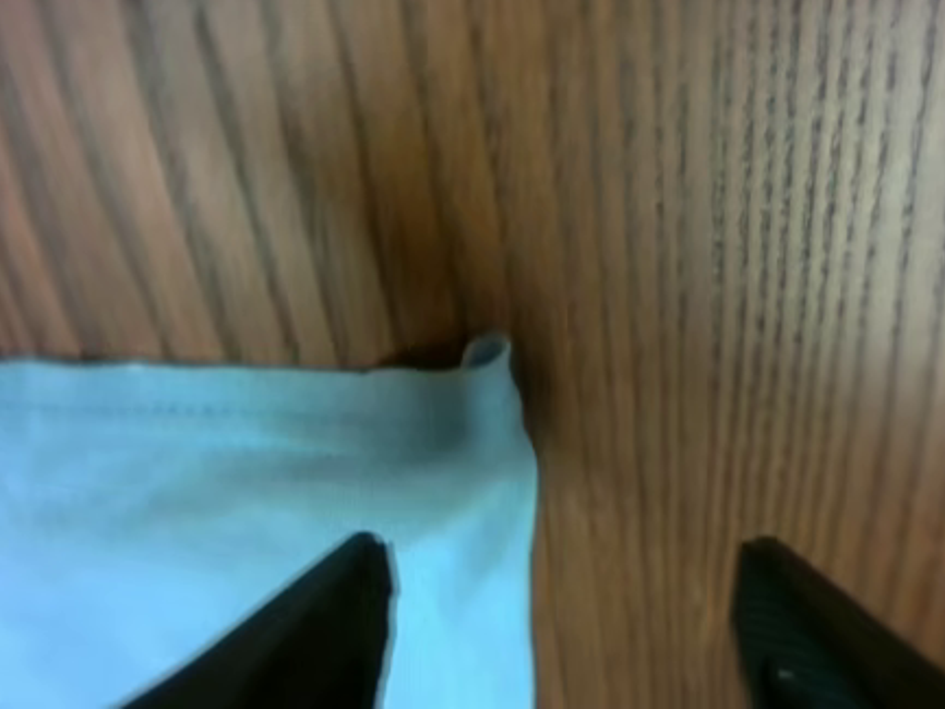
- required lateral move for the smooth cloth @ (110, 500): Left
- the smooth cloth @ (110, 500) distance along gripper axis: 0.036 m
